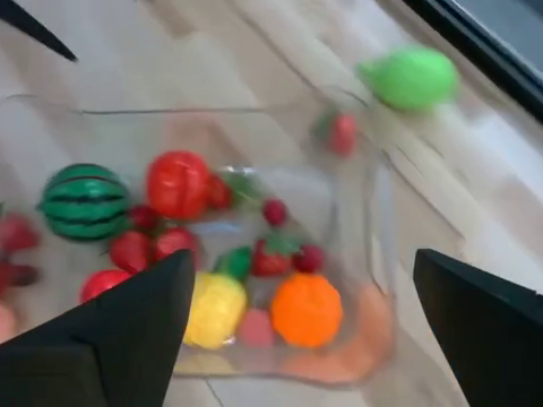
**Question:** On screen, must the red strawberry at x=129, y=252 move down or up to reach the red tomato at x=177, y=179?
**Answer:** Up.

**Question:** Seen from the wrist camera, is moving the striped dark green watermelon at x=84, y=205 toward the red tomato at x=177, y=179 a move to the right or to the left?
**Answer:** Right.

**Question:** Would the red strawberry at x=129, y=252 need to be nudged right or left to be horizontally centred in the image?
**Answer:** Right.

